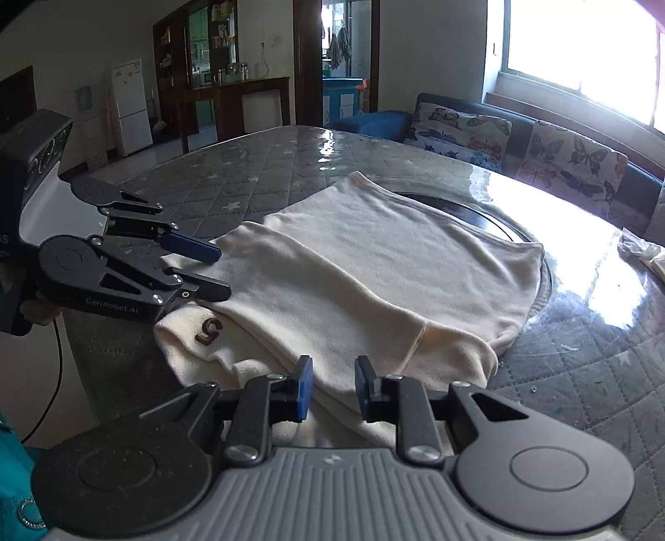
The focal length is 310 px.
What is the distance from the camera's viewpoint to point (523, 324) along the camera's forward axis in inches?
8.43

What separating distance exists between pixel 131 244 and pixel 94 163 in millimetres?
4700

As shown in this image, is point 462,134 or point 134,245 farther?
point 462,134

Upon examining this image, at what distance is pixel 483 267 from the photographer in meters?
0.29

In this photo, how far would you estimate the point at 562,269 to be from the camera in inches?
11.32

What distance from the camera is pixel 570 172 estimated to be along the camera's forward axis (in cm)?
122.6

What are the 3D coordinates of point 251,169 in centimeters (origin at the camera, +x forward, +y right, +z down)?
(50.6, -14.3, -21.0)

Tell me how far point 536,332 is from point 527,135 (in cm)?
175.9

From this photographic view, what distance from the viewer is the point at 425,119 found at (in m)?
1.66

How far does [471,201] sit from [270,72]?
9.600 ft

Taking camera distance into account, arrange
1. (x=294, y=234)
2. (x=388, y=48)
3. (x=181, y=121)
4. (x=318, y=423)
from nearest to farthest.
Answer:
(x=318, y=423), (x=294, y=234), (x=388, y=48), (x=181, y=121)

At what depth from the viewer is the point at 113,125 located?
3148 mm

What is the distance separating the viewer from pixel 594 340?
0.20 meters

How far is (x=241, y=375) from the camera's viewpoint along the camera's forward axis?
0.16m

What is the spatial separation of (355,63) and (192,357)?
4.58m

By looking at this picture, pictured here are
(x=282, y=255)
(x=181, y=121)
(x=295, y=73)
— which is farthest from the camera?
(x=181, y=121)

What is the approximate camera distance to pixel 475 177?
1.643ft

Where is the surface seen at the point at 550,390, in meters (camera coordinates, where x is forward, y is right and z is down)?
(0.175, 0.160, 0.074)

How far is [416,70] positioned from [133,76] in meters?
3.85

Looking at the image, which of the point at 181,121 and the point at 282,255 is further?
the point at 181,121

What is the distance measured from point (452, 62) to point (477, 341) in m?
2.14

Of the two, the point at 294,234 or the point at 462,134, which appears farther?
the point at 462,134

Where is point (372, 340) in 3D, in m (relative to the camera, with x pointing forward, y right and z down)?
(0.198, 0.026, 0.034)
